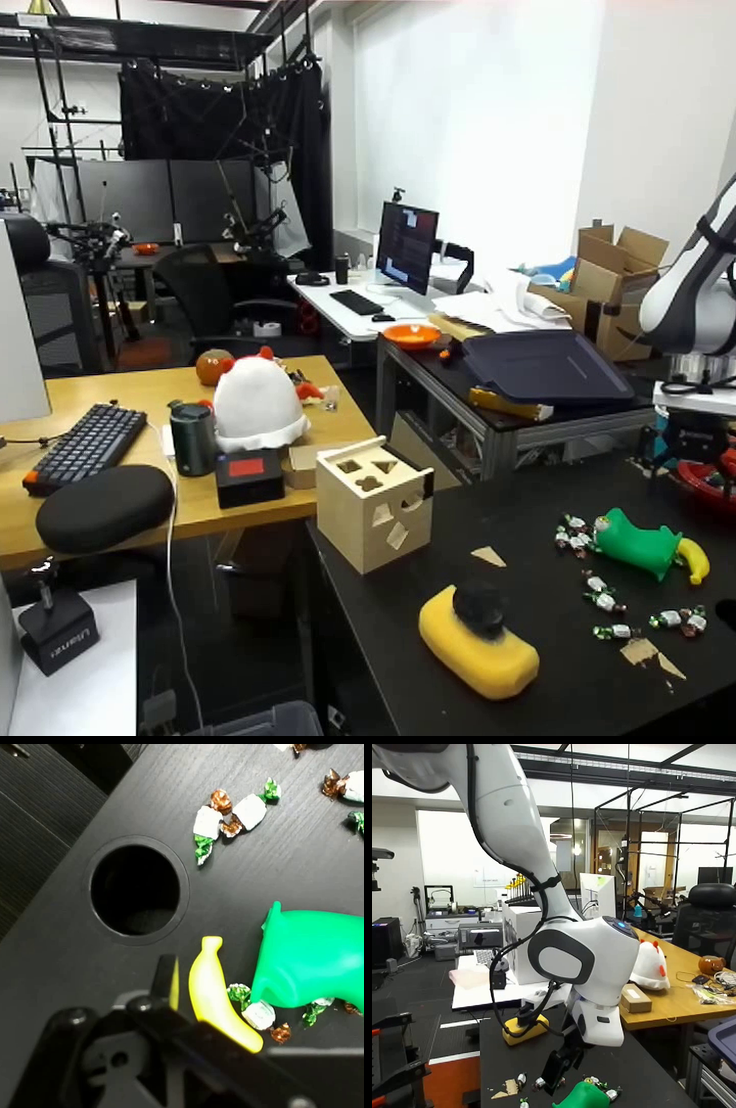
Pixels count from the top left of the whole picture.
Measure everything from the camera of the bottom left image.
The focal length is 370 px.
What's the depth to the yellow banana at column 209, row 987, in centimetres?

Its depth is about 28.4 centimetres.

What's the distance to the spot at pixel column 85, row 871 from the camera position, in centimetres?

It's about 30.7 centimetres away.

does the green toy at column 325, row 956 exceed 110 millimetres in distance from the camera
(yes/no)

Yes

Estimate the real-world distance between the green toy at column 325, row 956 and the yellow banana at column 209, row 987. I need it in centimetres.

roughly 9.1 centimetres

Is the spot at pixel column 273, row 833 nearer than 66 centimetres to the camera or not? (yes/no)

Yes

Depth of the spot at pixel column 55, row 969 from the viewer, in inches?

Maybe 12.4 inches.

